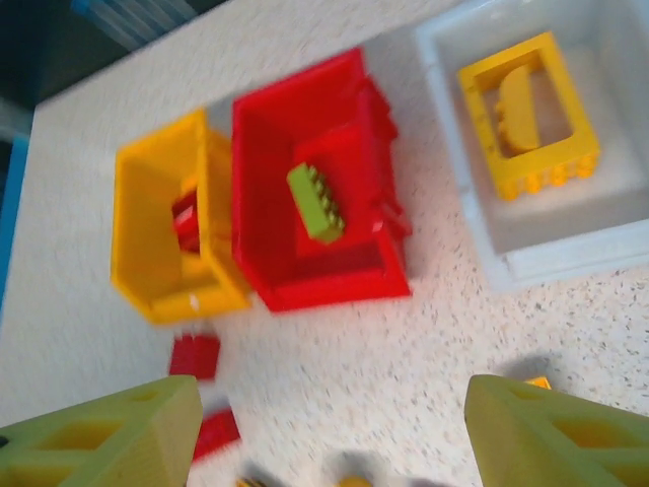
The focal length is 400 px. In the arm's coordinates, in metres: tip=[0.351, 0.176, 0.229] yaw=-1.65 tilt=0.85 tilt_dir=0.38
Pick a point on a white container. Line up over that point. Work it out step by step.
White container: at (568, 259)
Where the gripper would land: (472, 371)
Gap right in the image ≈ 0.066 m
Gap up in the image ≈ 0.064 m
Image right, in the arm's axes = (cos(yaw), sin(yaw)) = (cos(-1.65), sin(-1.65)) = (-0.079, -0.997)
Image up, in the arm's axes = (-sin(yaw), cos(yaw)) = (0.997, -0.079)
Move = gap right · image right + gap up · image up = 0.066 · (-0.079, -0.997) + 0.064 · (0.997, -0.079) = (0.059, -0.071) m
Goal = tip + move = (0.351, 0.176) + (0.059, -0.071) = (0.410, 0.105) m
Distance to move = √(0.059² + (-0.071)²) = 0.092 m
Lined up before the move (within 0.02 m)? 0.092 ≥ 0.02, so no
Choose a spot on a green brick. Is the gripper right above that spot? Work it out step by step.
Green brick: at (314, 203)
Where the gripper would land: (472, 371)
Gap right in the image ≈ -0.105 m
Gap up in the image ≈ 0.134 m
Image right, in the arm's axes = (cos(yaw), sin(yaw)) = (cos(-1.65), sin(-1.65)) = (-0.079, -0.997)
Image up, in the arm's axes = (-sin(yaw), cos(yaw)) = (0.997, -0.079)
Move = gap right · image right + gap up · image up = -0.105 · (-0.079, -0.997) + 0.134 · (0.997, -0.079) = (0.142, 0.094) m
Goal = tip + move = (0.351, 0.176) + (0.142, 0.094) = (0.493, 0.270) m
Distance to move = √(0.142² + 0.094²) = 0.170 m
Lined up (within 0.02 m)? 0.170 ≥ 0.02, so no
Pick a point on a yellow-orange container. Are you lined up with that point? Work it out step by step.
Yellow-orange container: at (142, 233)
Where the gripper would land: (472, 371)
Gap right in the image ≈ -0.290 m
Gap up in the image ≈ 0.131 m
Image right, in the arm's axes = (cos(yaw), sin(yaw)) = (cos(-1.65), sin(-1.65)) = (-0.079, -0.997)
Image up, in the arm's axes = (-sin(yaw), cos(yaw)) = (0.997, -0.079)
Move = gap right · image right + gap up · image up = -0.290 · (-0.079, -0.997) + 0.131 · (0.997, -0.079) = (0.154, 0.279) m
Goal = tip + move = (0.351, 0.176) + (0.154, 0.279) = (0.505, 0.455) m
Distance to move = √(0.154² + 0.279²) = 0.319 m
Lined up (within 0.02 m)? 0.319 ≥ 0.02, so no
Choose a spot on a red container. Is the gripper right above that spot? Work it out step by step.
Red container: at (335, 284)
Where the gripper would land: (472, 371)
Gap right in the image ≈ -0.084 m
Gap up in the image ≈ 0.064 m
Image right, in the arm's axes = (cos(yaw), sin(yaw)) = (cos(-1.65), sin(-1.65)) = (-0.079, -0.997)
Image up, in the arm's axes = (-sin(yaw), cos(yaw)) = (0.997, -0.079)
Move = gap right · image right + gap up · image up = -0.084 · (-0.079, -0.997) + 0.064 · (0.997, -0.079) = (0.070, 0.079) m
Goal = tip + move = (0.351, 0.176) + (0.070, 0.079) = (0.421, 0.255) m
Distance to move = √(0.070² + 0.079²) = 0.106 m
Lined up (within 0.02 m)? 0.106 ≥ 0.02, so no
